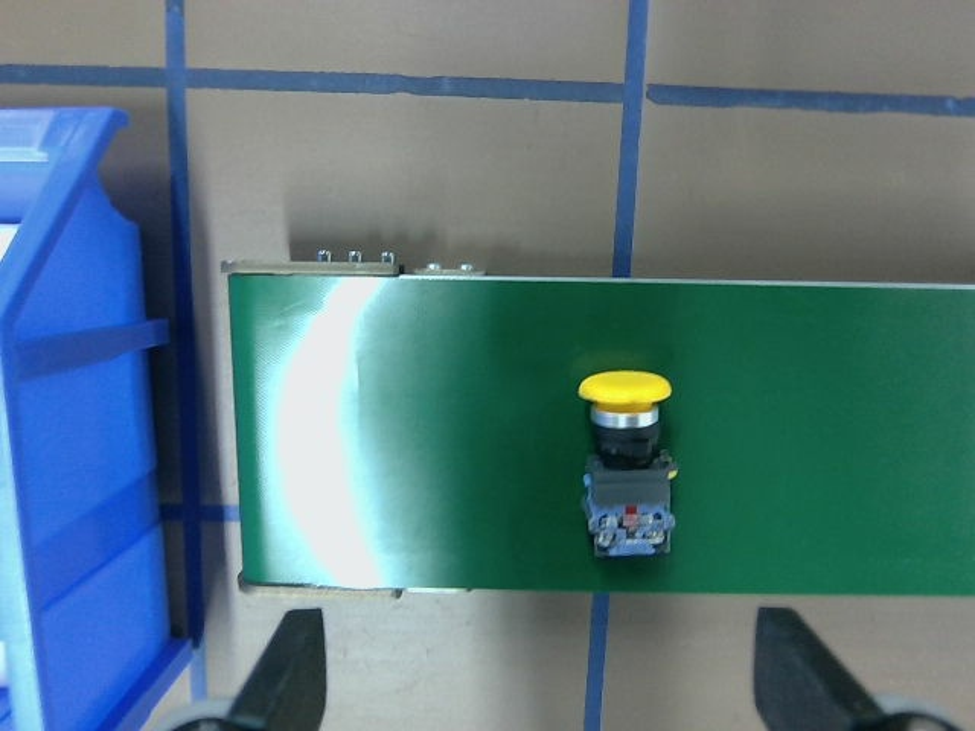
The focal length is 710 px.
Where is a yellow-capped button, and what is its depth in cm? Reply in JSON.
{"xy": [620, 392], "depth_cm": 31.3}
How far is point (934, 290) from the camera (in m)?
0.317
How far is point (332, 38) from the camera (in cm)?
36.7
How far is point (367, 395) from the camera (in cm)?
32.7
